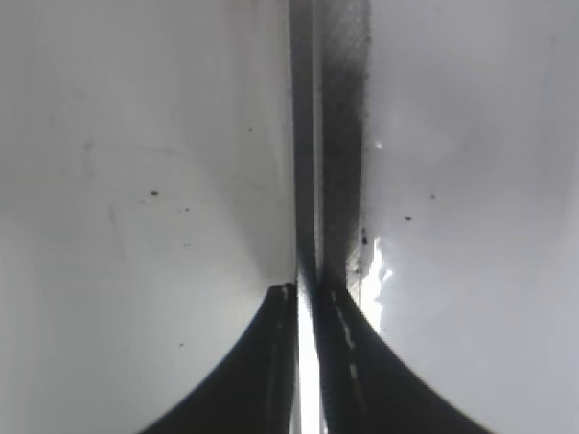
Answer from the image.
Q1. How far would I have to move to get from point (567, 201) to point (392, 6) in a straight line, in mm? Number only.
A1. 68

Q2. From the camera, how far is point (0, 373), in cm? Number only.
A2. 14.9

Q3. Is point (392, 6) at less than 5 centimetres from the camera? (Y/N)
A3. N.

